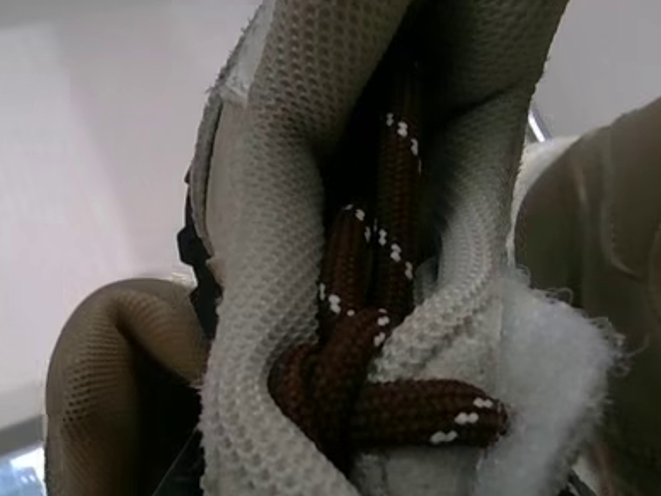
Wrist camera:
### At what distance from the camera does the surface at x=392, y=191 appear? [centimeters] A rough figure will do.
around 7 cm

